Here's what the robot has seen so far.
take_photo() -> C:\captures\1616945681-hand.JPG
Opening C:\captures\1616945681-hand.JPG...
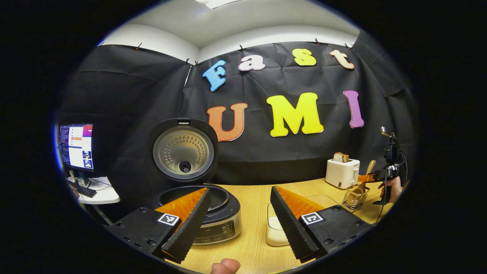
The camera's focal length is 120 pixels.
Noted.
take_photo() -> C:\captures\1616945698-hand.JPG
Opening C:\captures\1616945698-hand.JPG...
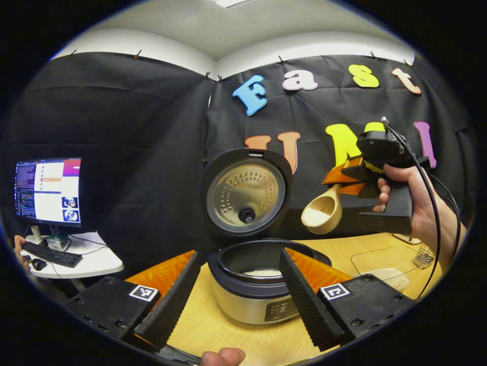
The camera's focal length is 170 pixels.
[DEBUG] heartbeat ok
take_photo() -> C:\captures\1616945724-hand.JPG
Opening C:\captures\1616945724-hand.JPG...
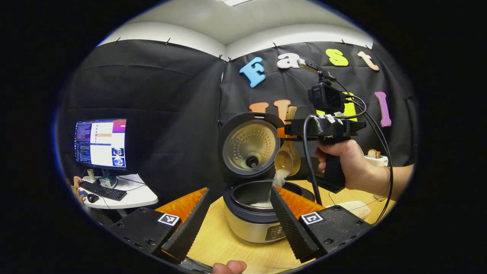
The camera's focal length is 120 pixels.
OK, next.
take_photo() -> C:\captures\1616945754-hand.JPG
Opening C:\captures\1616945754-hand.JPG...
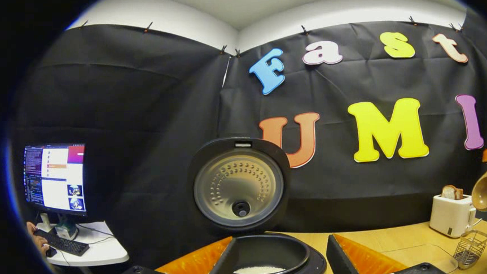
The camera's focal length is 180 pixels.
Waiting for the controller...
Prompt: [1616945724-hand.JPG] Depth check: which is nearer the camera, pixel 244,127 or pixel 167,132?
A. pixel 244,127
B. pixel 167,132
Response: A

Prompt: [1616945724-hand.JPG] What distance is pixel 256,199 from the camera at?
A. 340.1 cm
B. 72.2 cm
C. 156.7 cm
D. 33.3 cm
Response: D

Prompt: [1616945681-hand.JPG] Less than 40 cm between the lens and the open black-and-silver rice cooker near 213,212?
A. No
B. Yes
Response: B

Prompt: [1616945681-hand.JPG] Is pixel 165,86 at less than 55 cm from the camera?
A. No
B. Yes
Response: A

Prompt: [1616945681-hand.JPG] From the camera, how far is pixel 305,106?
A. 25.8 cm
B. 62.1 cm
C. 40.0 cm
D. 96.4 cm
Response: B

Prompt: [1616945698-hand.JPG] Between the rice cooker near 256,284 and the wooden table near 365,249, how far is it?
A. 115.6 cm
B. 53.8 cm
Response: B

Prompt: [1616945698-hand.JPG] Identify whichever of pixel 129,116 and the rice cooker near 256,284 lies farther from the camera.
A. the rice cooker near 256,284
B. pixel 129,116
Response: B

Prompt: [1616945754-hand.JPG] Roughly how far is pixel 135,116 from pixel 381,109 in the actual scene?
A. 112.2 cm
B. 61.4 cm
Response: A

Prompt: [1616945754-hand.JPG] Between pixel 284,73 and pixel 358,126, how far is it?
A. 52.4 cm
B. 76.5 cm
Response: A

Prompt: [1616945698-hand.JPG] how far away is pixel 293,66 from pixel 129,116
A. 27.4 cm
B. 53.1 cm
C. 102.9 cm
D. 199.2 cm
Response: C

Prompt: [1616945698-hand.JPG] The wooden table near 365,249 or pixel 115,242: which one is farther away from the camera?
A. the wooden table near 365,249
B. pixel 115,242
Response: B

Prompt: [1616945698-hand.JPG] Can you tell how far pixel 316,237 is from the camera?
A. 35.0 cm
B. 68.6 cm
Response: B

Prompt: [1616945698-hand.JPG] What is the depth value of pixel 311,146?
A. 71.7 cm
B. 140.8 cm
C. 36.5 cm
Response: A

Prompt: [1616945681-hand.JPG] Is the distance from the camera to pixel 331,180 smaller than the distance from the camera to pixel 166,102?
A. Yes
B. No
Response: A

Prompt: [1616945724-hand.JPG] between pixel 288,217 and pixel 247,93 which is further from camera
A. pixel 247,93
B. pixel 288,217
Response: A

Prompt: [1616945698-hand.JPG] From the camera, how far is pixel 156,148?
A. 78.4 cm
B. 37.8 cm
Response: A

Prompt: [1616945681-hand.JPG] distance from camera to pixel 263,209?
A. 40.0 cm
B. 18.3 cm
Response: A

